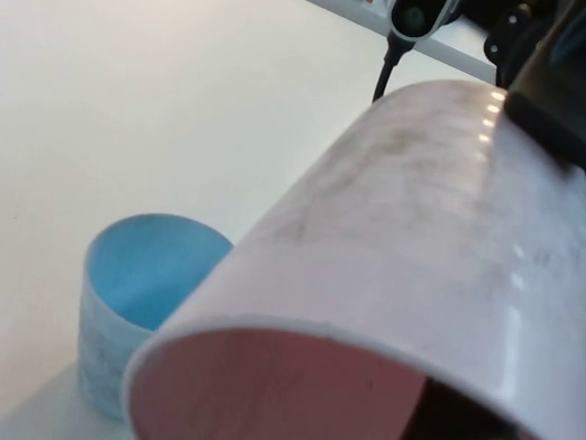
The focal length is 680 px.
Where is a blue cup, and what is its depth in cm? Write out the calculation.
Position in the image: (146, 263)
Opposite edges: (78, 373), (180, 217)
Span in pixels = √((180 - 78)² + (373 - 217)²) = 186 px
Physical span ≈ 9.9 cm
Distance from the camera = focal length × physical span / span in pixels = 680 × 9.9 / 186 = 36.2 cm
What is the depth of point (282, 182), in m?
0.624
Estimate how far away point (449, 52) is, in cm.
108.1
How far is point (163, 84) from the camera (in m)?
0.682
